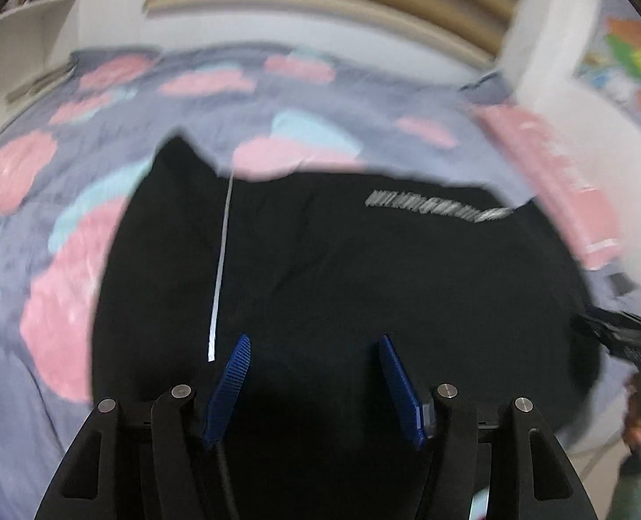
What's the depth to the black garment at pixel (x=345, y=273)? I need it in m. Just the number. It may not be in the frame, in which case answer "null". 0.163
Range to the spot at pixel (x=153, y=316)? I need it in m. Just the number. 0.123
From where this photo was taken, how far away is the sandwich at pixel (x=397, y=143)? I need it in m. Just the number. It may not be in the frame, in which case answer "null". null
